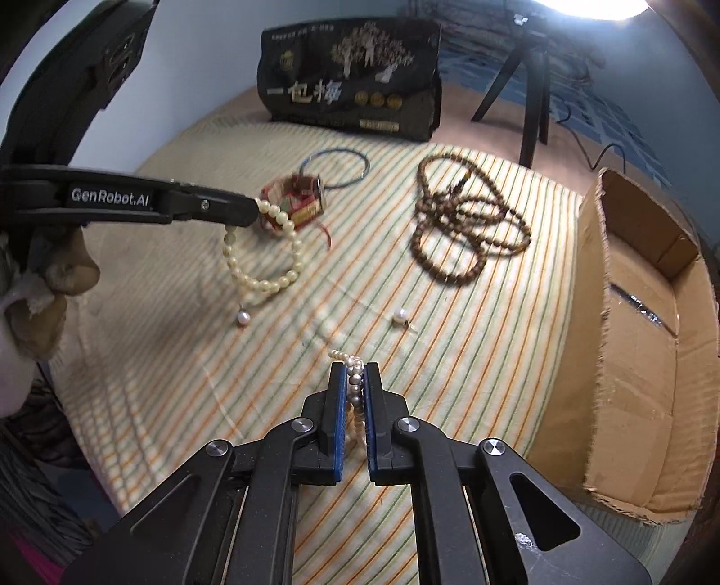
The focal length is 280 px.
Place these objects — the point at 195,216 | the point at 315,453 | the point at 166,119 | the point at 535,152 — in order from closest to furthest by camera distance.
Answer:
the point at 315,453 < the point at 195,216 < the point at 535,152 < the point at 166,119

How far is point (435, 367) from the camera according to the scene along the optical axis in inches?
6.10

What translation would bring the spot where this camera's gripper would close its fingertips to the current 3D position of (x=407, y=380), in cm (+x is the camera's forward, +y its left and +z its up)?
(2.4, -3.0, -1.0)

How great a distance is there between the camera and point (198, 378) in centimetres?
16.5

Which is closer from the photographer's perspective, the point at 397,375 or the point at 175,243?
the point at 397,375

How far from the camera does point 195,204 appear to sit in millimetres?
112

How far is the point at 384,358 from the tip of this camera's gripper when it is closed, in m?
0.036

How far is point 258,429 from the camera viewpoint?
0.481ft

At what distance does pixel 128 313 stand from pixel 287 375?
18.1cm

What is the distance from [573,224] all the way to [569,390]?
0.599 ft

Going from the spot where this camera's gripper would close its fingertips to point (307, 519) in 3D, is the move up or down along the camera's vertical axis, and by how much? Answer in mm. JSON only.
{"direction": "down", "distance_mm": 88}

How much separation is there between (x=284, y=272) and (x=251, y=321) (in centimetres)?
4.3

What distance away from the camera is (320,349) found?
167 mm

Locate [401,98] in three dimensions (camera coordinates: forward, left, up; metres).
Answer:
(0.233, -0.049, 0.210)

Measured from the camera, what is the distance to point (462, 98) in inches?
14.17

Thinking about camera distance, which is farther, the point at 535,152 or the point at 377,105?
the point at 535,152

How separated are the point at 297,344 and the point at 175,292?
0.127 meters

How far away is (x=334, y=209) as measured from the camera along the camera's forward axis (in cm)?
22.6

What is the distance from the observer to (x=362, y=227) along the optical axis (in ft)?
0.697

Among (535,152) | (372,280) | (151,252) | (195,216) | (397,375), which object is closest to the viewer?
(195,216)

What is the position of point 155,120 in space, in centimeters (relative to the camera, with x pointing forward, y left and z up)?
(32.8, 36.2, 32.6)

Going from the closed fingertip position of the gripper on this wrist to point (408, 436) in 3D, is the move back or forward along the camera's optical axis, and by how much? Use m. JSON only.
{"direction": "back", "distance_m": 0.056}

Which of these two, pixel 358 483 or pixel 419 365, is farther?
pixel 419 365

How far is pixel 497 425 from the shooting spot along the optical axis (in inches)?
5.25

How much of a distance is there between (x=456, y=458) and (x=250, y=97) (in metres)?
0.614

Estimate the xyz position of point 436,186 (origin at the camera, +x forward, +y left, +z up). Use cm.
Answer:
(23.1, -7.5, 10.3)

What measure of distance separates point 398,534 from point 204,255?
0.254m
